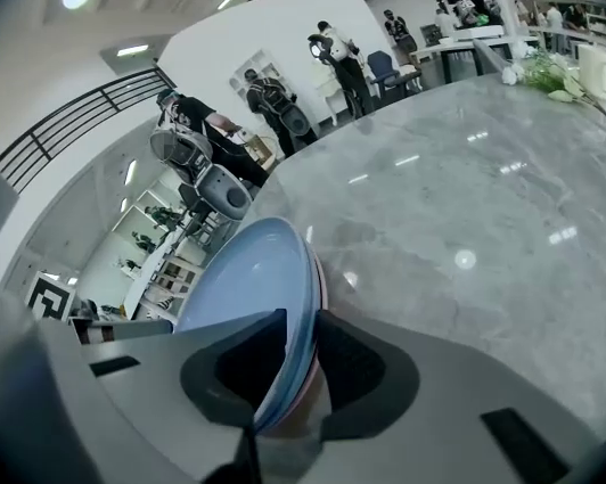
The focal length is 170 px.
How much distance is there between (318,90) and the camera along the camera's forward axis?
227.6 cm

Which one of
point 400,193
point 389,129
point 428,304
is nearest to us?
point 428,304

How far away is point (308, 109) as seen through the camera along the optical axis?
265.1 centimetres

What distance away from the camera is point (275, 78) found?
2.289m

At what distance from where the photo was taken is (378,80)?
102.4 centimetres

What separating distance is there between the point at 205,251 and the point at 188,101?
2322mm

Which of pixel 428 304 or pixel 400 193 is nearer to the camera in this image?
pixel 428 304

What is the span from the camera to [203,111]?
87.0cm

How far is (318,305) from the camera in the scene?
10.5 centimetres

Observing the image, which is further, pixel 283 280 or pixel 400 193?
pixel 400 193

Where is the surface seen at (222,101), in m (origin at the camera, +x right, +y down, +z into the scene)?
(-1.655, -2.842, 2.666)

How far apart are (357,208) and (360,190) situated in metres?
0.036

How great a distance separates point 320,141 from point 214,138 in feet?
3.138

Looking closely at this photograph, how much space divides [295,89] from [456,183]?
3568mm

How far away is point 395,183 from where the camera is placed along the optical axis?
0.197 m

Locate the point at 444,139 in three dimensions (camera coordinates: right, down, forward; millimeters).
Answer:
(205, -142, 179)

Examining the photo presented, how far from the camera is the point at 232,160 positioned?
1.111m
